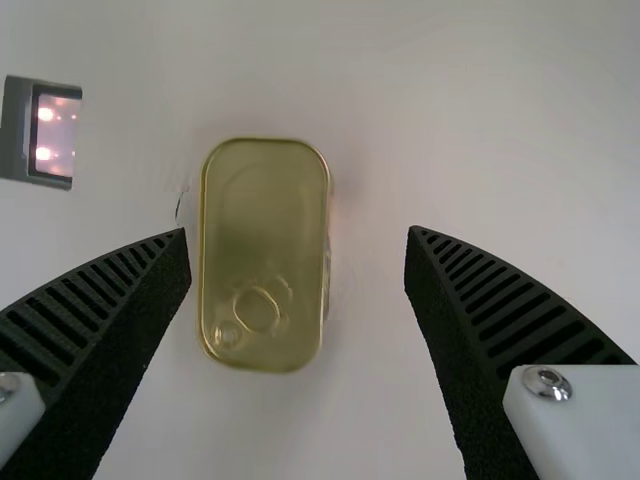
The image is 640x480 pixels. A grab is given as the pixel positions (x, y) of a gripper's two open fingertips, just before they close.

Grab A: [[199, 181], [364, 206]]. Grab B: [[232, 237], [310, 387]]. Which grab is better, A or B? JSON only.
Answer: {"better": "A", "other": "finger_hits_object"}

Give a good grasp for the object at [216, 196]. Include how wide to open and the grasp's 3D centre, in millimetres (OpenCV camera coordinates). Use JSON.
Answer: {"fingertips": [[196, 208], [362, 228]], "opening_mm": 88, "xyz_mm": [-22, -8, 200]}

